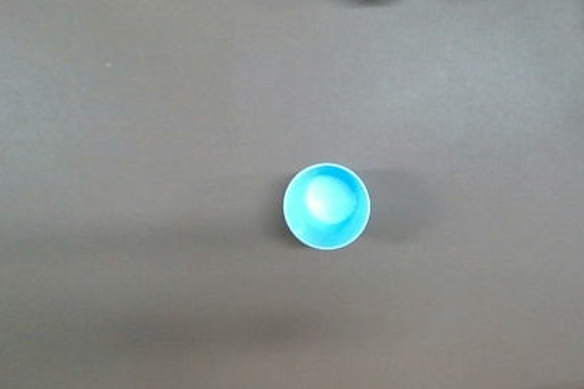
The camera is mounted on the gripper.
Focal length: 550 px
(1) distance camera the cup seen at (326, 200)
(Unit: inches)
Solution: Estimated at 22.1 inches.
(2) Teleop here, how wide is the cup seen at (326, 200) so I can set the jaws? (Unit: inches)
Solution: Approximately 3.3 inches.
